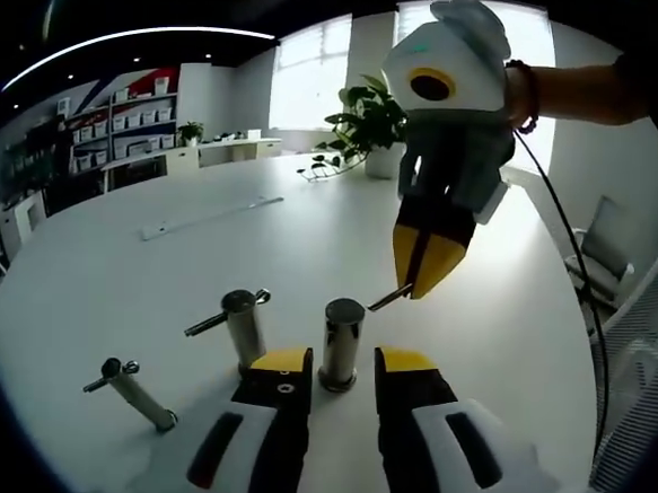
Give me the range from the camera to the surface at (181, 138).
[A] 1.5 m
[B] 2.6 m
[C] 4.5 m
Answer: B
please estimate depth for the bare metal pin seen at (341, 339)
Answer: 0.1 m.
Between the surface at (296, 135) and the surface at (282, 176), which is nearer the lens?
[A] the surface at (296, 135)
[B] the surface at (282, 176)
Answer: B
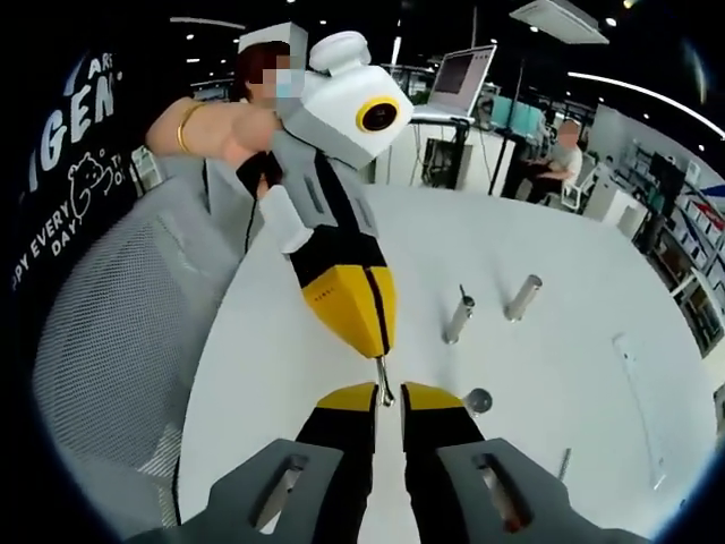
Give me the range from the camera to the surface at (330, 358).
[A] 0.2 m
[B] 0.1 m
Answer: A
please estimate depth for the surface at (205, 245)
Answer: 0.3 m.
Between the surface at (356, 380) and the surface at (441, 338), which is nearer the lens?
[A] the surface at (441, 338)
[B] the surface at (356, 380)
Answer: B
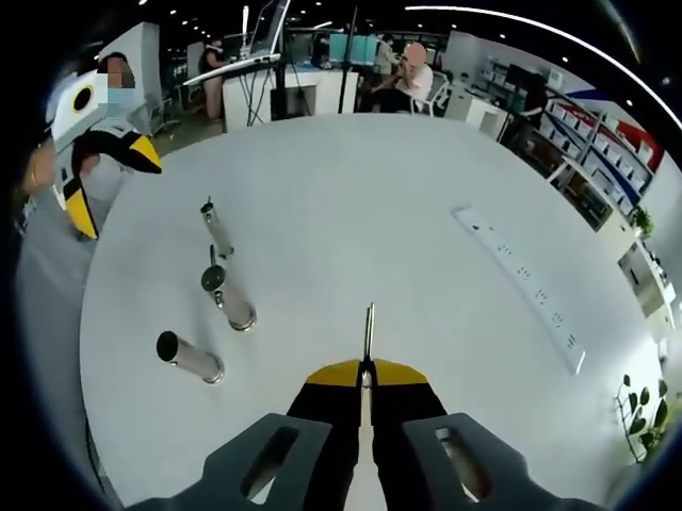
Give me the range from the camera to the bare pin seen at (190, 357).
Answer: 0.1 m.
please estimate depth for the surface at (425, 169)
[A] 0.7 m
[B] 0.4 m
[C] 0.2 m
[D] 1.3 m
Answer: B
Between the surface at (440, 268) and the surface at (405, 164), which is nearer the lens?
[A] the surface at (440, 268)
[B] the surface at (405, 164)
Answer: A
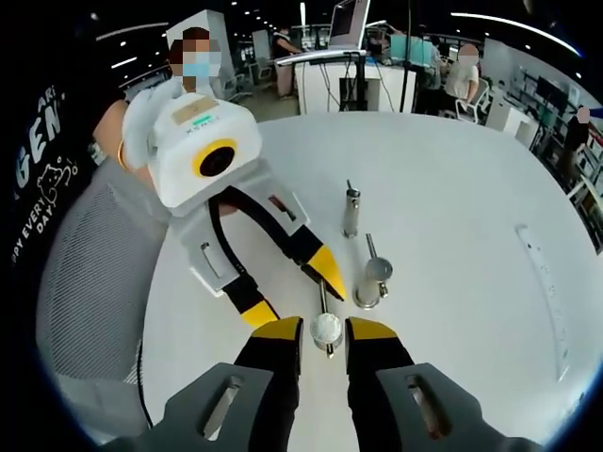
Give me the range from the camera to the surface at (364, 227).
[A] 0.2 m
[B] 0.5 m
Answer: A
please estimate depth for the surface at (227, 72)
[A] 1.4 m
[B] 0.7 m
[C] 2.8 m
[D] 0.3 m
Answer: C
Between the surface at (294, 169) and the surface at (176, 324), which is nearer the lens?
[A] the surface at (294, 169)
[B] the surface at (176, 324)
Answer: B
